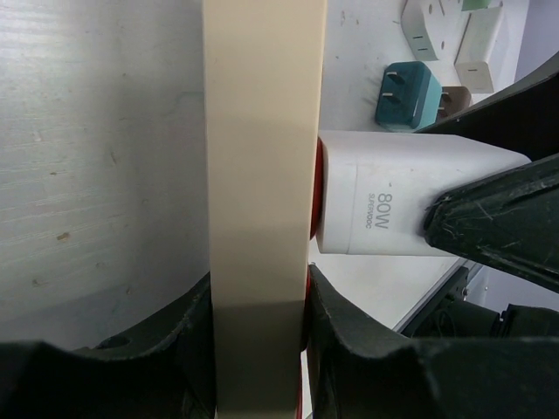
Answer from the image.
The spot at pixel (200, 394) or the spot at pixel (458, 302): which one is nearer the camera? The spot at pixel (200, 394).
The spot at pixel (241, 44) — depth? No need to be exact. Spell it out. Eight centimetres.
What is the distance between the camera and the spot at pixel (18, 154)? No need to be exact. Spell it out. Nine centimetres.
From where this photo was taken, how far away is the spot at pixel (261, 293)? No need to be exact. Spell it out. Ten centimetres.
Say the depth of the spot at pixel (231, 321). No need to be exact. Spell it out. Ten centimetres.
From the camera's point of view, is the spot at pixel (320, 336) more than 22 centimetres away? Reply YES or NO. NO.
